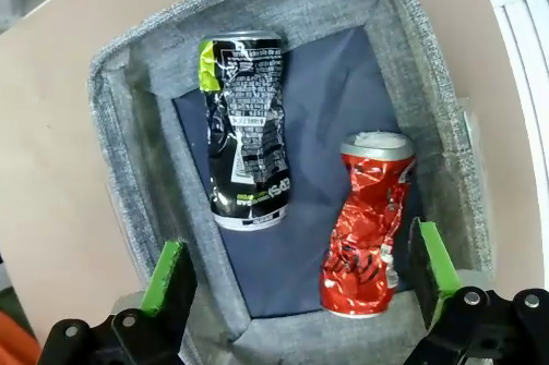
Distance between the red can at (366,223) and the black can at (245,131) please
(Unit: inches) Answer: about 4.0 in
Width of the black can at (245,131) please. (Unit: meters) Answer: about 0.054 m
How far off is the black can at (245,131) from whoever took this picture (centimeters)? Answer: about 25.8 cm
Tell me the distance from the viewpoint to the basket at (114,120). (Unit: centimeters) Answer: about 27.5 cm
